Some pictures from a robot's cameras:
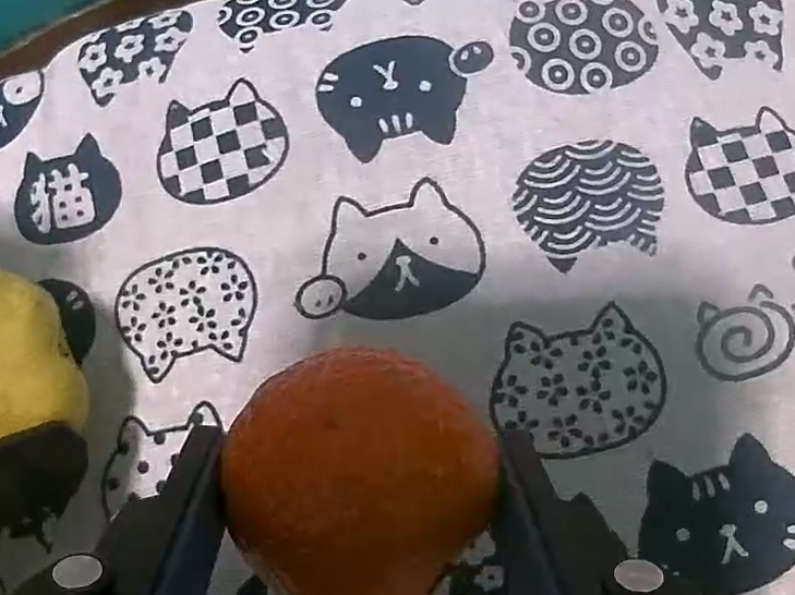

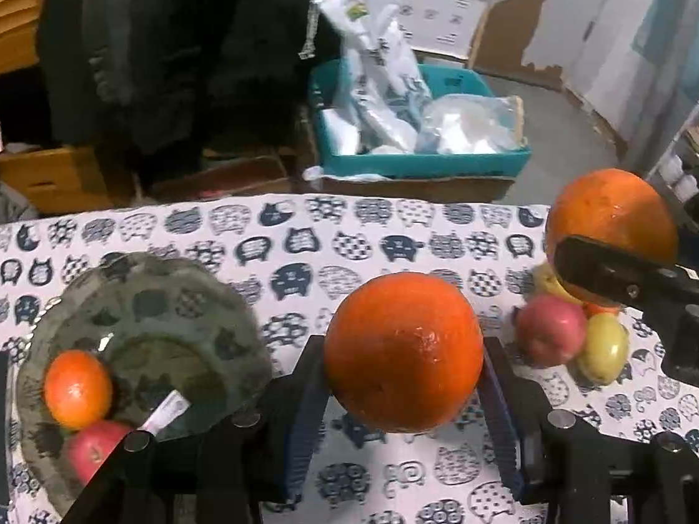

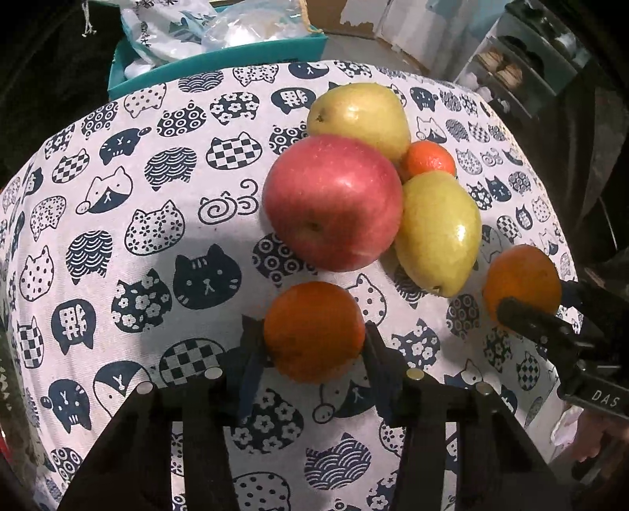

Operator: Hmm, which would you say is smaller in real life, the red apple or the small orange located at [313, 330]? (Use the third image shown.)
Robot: The small orange.
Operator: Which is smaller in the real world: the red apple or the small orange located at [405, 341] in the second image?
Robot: The small orange.
